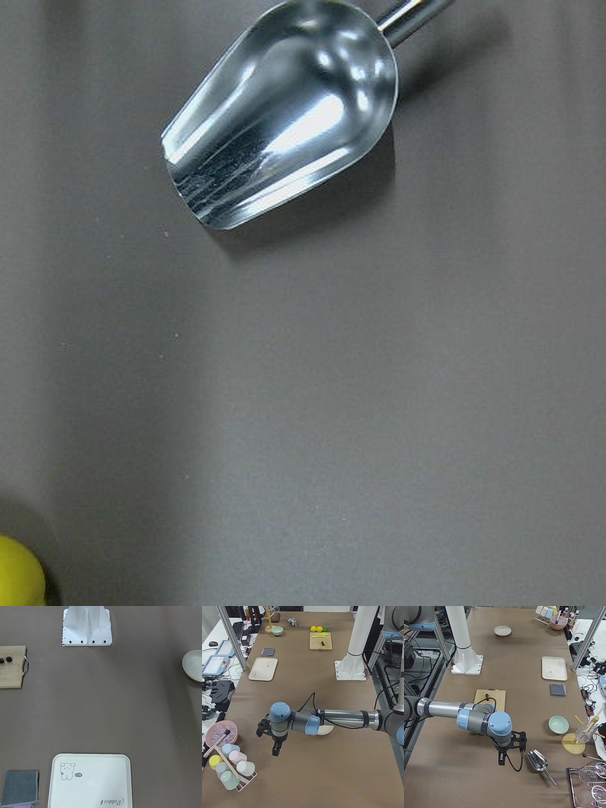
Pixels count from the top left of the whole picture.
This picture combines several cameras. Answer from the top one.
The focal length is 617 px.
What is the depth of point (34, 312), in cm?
37.9
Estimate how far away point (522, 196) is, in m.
0.374
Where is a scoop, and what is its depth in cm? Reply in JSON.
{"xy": [281, 115], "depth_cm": 34.7}
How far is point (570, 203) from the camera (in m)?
0.374
